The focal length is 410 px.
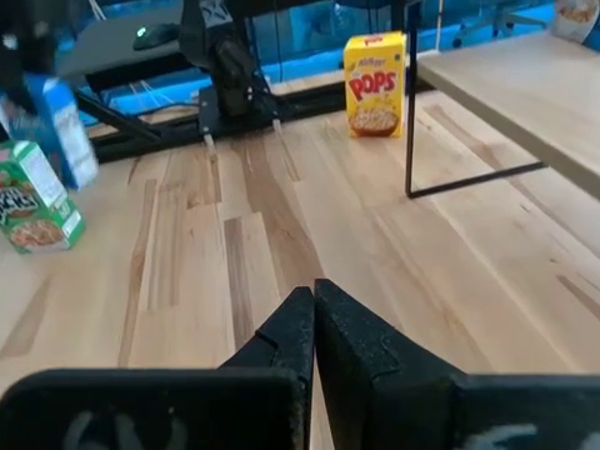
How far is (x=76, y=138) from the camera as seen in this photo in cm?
46.1

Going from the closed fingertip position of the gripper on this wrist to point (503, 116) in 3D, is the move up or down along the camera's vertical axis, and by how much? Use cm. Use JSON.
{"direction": "up", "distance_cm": 8.6}

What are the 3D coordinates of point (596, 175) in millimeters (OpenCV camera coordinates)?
(142, -24, 201)

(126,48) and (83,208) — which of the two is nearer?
(83,208)

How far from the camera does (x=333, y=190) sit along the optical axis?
478 mm

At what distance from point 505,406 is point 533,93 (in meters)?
0.30

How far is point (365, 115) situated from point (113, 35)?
2.830ft

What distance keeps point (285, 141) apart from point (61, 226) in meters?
0.32

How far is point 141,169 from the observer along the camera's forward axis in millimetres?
583

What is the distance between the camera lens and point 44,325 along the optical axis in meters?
0.37

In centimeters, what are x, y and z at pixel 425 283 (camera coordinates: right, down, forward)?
(10.7, 5.0, 35.4)

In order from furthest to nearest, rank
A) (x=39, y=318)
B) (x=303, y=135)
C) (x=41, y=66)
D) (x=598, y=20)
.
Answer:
(x=303, y=135), (x=41, y=66), (x=39, y=318), (x=598, y=20)

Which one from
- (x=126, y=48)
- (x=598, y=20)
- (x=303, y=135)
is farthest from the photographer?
(x=126, y=48)

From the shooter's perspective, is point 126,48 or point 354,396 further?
point 126,48

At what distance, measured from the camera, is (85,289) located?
398 millimetres

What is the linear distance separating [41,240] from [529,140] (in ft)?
1.58

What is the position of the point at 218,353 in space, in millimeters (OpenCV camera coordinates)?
(-66, 103, 322)

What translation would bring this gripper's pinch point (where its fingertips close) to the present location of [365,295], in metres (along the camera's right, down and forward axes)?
(0.051, 0.043, 0.241)

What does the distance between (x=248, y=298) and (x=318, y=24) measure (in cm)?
329.4

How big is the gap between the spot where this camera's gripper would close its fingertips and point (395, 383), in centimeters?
5.4

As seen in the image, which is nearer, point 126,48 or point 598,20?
point 598,20

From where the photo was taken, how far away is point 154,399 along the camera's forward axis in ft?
0.11

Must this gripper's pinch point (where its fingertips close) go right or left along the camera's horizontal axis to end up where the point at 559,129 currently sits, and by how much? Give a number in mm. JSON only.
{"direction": "right", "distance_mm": 144}

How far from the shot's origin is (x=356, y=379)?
0.07m

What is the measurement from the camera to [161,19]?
108.9 centimetres

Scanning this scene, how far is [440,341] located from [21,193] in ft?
1.38

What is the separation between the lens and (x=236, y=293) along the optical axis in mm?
371
